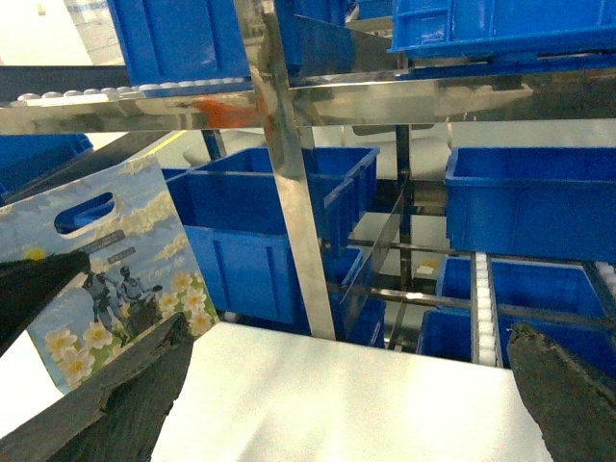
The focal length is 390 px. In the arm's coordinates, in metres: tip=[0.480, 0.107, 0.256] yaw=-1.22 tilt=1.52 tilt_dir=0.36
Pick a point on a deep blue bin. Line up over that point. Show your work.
Deep blue bin: pixel (518, 29)
Spot straight below the gripper: below the image
Gap right in the image: about 0.138 m
Gap up in the image: about 0.240 m
Image right, in the arm's axes = (cos(yaw), sin(yaw)) = (cos(-1.22), sin(-1.22)) = (0.344, -0.939)
Image up, in the arm's axes = (-sin(yaw), cos(yaw)) = (0.939, 0.344)
Move = gap right * image right + gap up * image up = 0.138 * (0.344, -0.939) + 0.240 * (0.939, 0.344) = (0.273, -0.047) m
Target = tip + move = (0.480, 0.107) + (0.273, -0.047) = (0.753, 0.060) m
Length of the move = sqrt(0.273^2 + (-0.047)^2) = 0.277 m
Already lined up (within 0.02 m)? 0.277 >= 0.02, so no
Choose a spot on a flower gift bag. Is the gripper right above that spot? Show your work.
Flower gift bag: pixel (141, 278)
Spot straight below the gripper: below the image
Gap right in the image: about -0.164 m
Gap up in the image: about 0.159 m
Image right, in the arm's axes = (cos(yaw), sin(yaw)) = (cos(-1.22), sin(-1.22)) = (0.344, -0.939)
Image up, in the arm's axes = (-sin(yaw), cos(yaw)) = (0.939, 0.344)
Move = gap right * image right + gap up * image up = -0.164 * (0.344, -0.939) + 0.159 * (0.939, 0.344) = (0.093, 0.209) m
Target = tip + move = (0.480, 0.107) + (0.093, 0.209) = (0.573, 0.316) m
Length of the move = sqrt(0.093^2 + 0.209^2) = 0.229 m
Lined up (within 0.02 m)? 0.229 >= 0.02, so no
